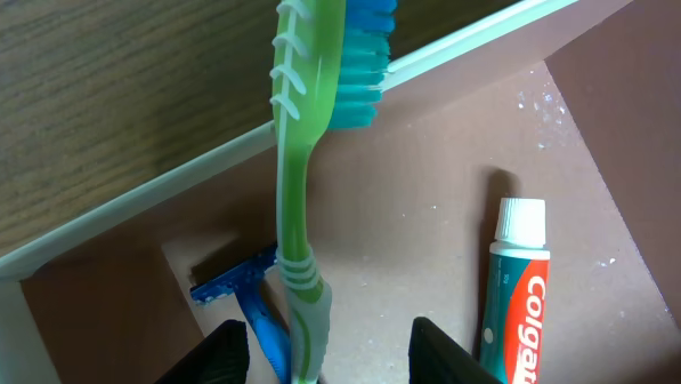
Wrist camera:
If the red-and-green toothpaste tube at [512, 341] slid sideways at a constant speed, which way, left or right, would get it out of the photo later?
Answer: Left.
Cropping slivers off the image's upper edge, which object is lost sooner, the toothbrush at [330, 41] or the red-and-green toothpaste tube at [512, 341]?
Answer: The toothbrush.
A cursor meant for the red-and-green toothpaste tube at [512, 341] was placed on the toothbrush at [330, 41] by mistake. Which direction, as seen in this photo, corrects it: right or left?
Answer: Right.
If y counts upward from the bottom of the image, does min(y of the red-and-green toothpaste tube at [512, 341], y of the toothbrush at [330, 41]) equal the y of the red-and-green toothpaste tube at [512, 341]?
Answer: Yes.
